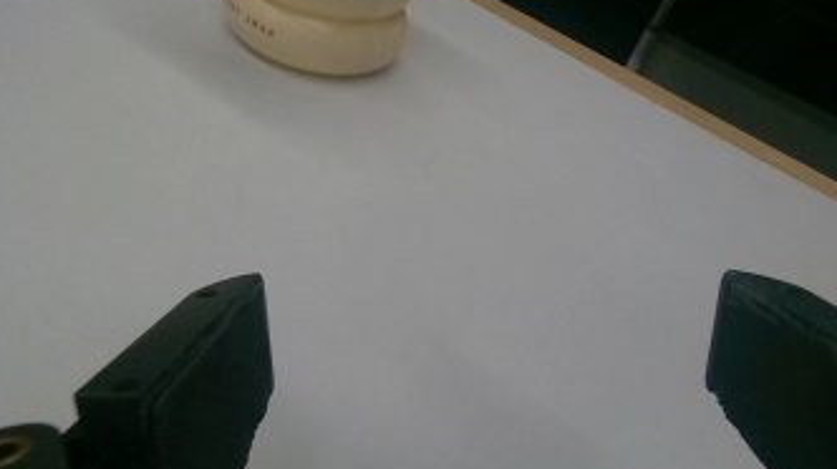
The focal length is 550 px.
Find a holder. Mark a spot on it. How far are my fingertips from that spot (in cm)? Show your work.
Where the fingertips would meet: at (486, 296), depth ≈ 11.2 cm
Holder: at (321, 21), depth ≈ 27.7 cm
Forward = object depth − fingertip depth = 27.7 − 11.2 = 16.5 cm
Right of the fingertips ≈ -7.0 cm
Down from the fingertips ≈ -13.0 cm
Straight-line distance = √(forward² + right² + down²) = √(16.5² + (-7.0)² + (-13.0)²) = 22.1 cm
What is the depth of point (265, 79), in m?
0.285
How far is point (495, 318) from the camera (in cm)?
21.6
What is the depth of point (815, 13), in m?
1.433
